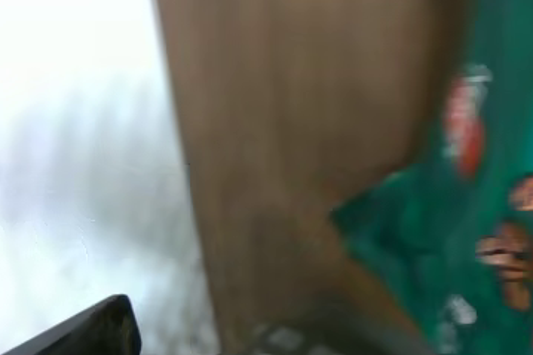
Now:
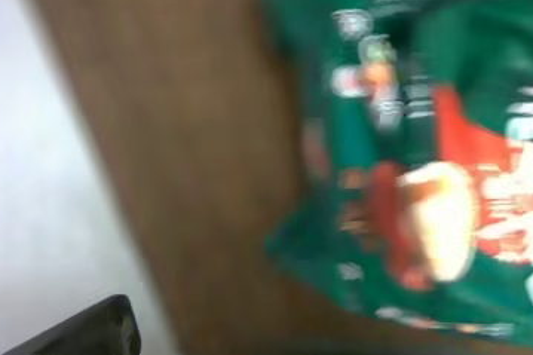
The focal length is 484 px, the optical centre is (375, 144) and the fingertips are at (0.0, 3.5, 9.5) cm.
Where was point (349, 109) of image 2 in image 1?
out of view
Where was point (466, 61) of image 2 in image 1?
out of view
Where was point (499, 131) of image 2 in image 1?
out of view
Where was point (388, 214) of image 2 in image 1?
out of view
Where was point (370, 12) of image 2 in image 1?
out of view
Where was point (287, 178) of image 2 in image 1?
[401, 138]
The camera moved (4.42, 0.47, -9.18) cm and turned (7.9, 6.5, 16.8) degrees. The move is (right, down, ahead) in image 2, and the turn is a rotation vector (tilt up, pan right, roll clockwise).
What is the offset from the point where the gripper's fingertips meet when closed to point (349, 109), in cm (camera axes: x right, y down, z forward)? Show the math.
In image 1: out of view, so can't triangulate
Depth by eye ≈ 21.2 cm
Right of the camera = (x - centre x) · depth / focal length = (349 - 375) · 21.2 / 484 = -1.1 cm
Down from the camera = (y - centre y) · depth / focal length = (109 - 144) · 21.2 / 484 = -1.5 cm
From the fingertips = (right, down, depth) - fingertips = (-1.1, -1.5, 21.2) - (0.0, 3.5, 9.5) = (-1.1, -5.0, 11.7) cm
Between the fingers? no
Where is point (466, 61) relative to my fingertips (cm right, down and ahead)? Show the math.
In image 1: out of view, so can't triangulate
Depth by eye ≈ 19.1 cm
Right of the camera = (x - centre x) · depth / focal length = (466 - 375) · 19.1 / 484 = 3.6 cm
Down from the camera = (y - centre y) · depth / focal length = (61 - 144) · 19.1 / 484 = -3.3 cm
From the fingertips = (right, down, depth) - fingertips = (3.6, -3.3, 19.1) - (0.0, 3.5, 9.5) = (3.6, -6.8, 9.6) cm
Between the fingers? no
